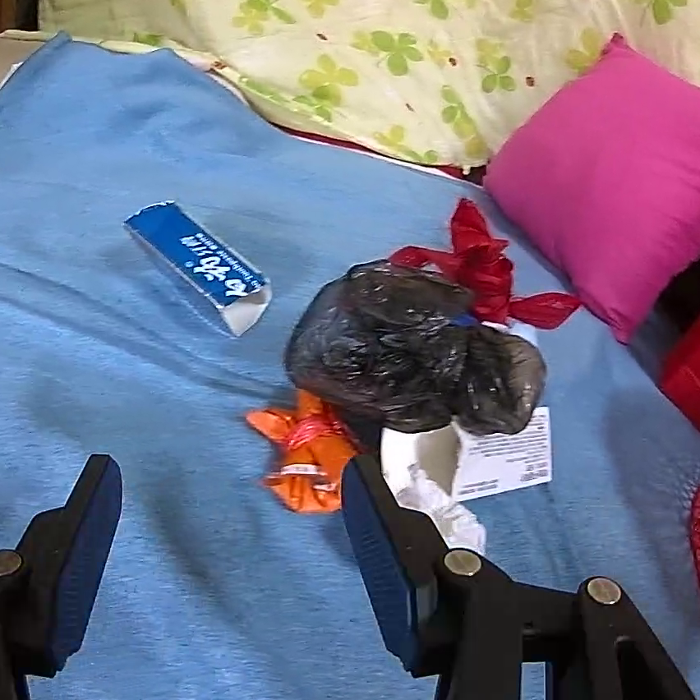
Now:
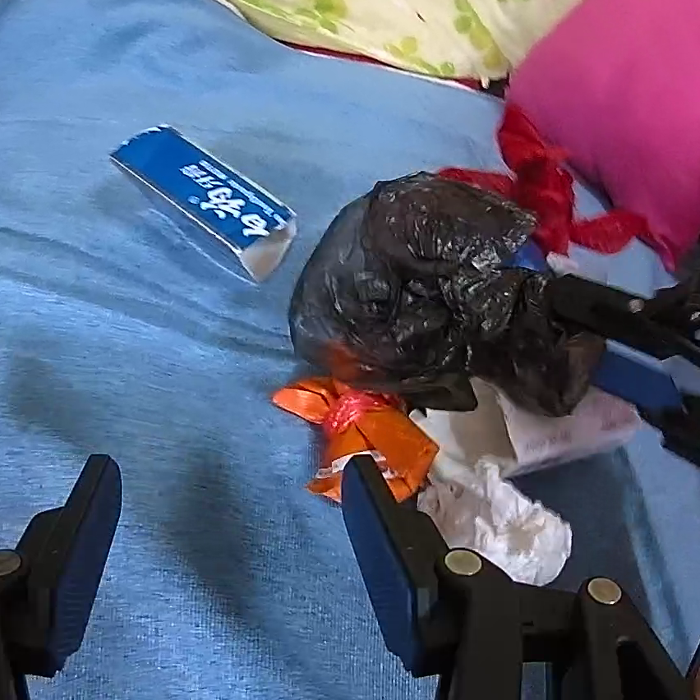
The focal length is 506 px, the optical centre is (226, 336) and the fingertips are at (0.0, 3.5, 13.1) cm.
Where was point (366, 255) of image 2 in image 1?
[348, 315]
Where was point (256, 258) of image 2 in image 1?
[236, 316]
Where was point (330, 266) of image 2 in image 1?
[319, 322]
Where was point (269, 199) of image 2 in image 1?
[249, 267]
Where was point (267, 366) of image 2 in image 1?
[239, 402]
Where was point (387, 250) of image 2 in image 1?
[366, 312]
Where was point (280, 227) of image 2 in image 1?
[256, 291]
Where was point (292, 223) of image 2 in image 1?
[267, 289]
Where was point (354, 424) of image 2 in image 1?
[306, 444]
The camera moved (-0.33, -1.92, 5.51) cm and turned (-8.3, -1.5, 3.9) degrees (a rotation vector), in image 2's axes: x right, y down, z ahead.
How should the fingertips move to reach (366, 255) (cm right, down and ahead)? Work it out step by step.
In image 1: (348, 315)
Lens distortion: too large to triangulate
Depth ≈ 17.1 cm
Right of the camera ≈ 4.9 cm
Down from the camera ≈ -2.9 cm
Offset = (right, down, depth) - fingertips = (4.9, -2.9, 17.1) - (0.0, 3.5, 13.1) = (4.9, -6.4, 4.0) cm
Would closing now pinch that exact spot? no
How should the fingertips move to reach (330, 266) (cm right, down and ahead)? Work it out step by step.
In image 1: (319, 322)
Lens distortion: too large to triangulate
Depth ≈ 18.3 cm
Right of the camera = (x - centre x) × depth / focal length = (330 - 226) × 18.3 / 506 = 3.8 cm
Down from the camera = (y - centre y) × depth / focal length = (266 - 336) × 18.3 / 506 = -2.5 cm
Offset = (right, down, depth) - fingertips = (3.8, -2.5, 18.3) - (0.0, 3.5, 13.1) = (3.8, -6.0, 5.2) cm
Would closing now pinch that exact spot? no
